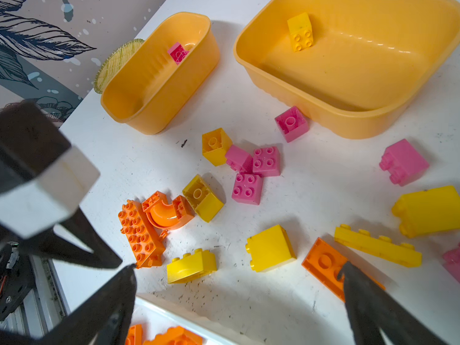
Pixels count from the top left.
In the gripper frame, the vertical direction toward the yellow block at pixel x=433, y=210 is down.
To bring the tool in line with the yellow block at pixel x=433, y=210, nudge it right.
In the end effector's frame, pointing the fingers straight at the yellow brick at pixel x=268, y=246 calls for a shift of 3.1 cm right and 8.3 cm down.
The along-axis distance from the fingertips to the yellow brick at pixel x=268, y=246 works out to 8.7 cm.
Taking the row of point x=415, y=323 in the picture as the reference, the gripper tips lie above it.
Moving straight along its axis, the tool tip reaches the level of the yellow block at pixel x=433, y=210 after 7.1 cm.
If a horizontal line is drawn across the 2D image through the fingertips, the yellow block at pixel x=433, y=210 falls above it.
